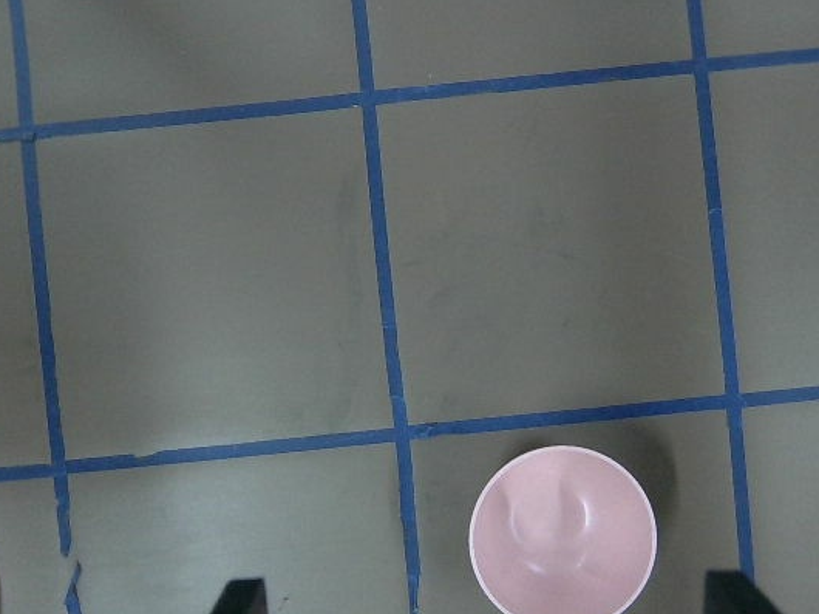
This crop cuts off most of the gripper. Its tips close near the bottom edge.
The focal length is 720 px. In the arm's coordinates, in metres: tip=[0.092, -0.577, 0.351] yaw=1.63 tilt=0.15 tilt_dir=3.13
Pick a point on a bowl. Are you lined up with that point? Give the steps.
Bowl: pixel (564, 535)
Where the gripper would land: (445, 438)
Offset right in the picture ≈ 0.082 m
Offset up in the picture ≈ -0.070 m
Picture right, in the arm's axes = (cos(yaw), sin(yaw)) = (cos(1.63), sin(1.63)) = (-0.059, 0.998)
Picture up, in the arm's axes = (-sin(yaw), cos(yaw)) = (-0.998, -0.059)
Move = offset right × picture right + offset up × picture up = 0.082 × (-0.059, 0.998) + (-0.070) × (-0.998, -0.059) = (0.065, 0.086) m
Target = tip + move = (0.092, -0.577) + (0.065, 0.086) = (0.157, -0.491) m
Distance to move = √(0.065² + 0.086²) = 0.108 m
Lined up (within 0.02 m)? 0.108 ≥ 0.02, so no
